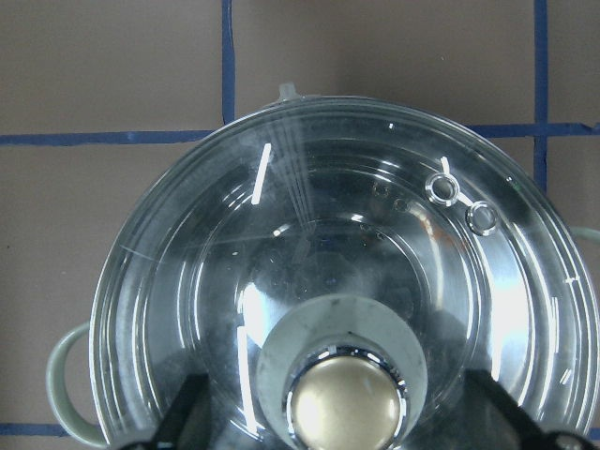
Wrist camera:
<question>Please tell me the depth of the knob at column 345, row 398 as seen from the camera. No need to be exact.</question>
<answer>around 15 cm</answer>
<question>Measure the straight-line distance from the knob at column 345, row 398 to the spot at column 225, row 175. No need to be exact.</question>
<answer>around 12 cm</answer>
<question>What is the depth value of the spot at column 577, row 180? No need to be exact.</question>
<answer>around 33 cm</answer>
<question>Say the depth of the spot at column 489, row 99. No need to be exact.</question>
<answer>around 33 cm</answer>
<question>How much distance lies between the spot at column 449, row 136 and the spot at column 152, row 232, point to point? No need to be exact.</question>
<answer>around 15 cm</answer>
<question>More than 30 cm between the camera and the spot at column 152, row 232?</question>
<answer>nope</answer>
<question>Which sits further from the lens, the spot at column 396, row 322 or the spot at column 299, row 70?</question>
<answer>the spot at column 299, row 70</answer>
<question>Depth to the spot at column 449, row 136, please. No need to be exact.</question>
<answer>around 21 cm</answer>
